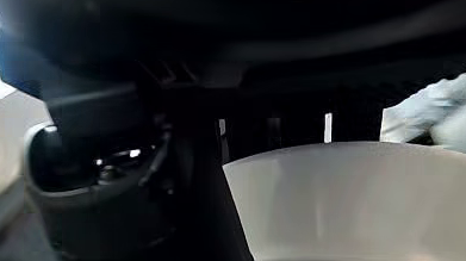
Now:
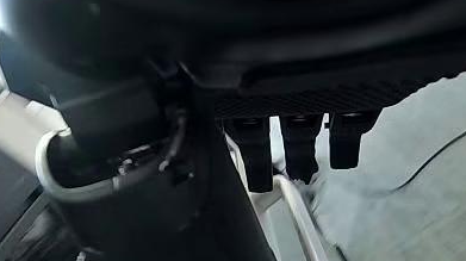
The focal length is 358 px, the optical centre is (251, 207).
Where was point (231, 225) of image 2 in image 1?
on the gripper
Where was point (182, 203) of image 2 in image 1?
on the gripper
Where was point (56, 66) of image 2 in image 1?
on the gripper
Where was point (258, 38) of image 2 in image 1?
on the gripper
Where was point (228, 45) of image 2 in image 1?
on the gripper
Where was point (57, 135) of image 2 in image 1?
on the gripper
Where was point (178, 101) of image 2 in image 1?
on the gripper
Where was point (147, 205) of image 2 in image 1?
on the gripper
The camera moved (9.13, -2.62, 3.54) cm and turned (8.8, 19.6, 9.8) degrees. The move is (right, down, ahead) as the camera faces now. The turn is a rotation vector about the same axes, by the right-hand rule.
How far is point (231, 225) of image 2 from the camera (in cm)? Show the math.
Same point in image 1: it moves with the camera, so can't triangulate
Depth by eye ≈ 7.3 cm
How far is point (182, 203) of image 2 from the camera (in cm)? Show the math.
Same point in image 1: it moves with the camera, so can't triangulate
Depth by eye ≈ 6.6 cm
